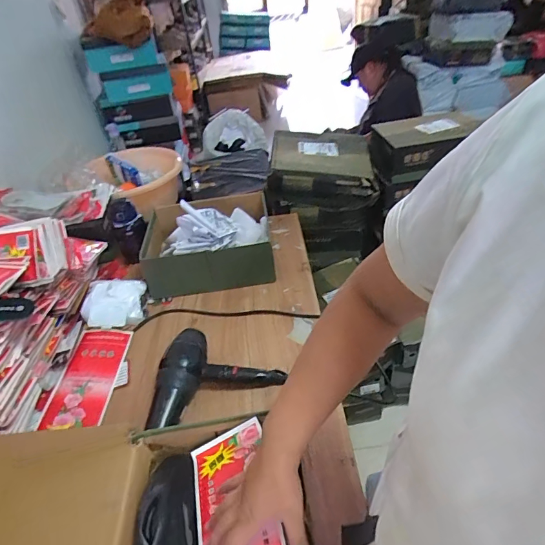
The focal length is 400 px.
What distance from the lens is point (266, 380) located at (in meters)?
0.790

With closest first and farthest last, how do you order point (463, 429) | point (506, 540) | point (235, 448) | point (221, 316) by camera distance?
point (506, 540)
point (463, 429)
point (235, 448)
point (221, 316)

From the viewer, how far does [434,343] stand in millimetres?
254

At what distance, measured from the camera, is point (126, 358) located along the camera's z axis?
0.883m

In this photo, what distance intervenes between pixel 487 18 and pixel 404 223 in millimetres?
2663

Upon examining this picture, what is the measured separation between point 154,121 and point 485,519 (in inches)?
86.91

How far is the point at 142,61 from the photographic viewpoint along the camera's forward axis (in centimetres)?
191.2

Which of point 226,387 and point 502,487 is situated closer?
point 502,487

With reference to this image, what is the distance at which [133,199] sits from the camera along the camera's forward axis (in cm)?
131.8

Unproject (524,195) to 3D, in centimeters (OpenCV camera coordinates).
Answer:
(13.8, -4.2, 21.9)

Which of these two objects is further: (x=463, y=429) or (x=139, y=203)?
(x=139, y=203)

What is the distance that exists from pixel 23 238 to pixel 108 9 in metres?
1.439

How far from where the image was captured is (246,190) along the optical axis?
67.63 inches

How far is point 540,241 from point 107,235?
1.123 meters

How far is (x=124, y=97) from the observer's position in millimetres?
1977

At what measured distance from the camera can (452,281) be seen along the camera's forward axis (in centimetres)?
25.0

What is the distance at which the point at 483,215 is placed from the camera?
0.235m

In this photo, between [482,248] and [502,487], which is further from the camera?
[482,248]

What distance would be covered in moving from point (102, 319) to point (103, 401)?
204 mm

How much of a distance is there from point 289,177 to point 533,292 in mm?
1100

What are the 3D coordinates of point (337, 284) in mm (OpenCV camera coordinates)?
(229, 42, 1420)

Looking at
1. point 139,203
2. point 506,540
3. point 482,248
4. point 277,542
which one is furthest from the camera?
point 139,203

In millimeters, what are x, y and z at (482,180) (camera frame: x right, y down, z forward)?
(125, -55, 240)
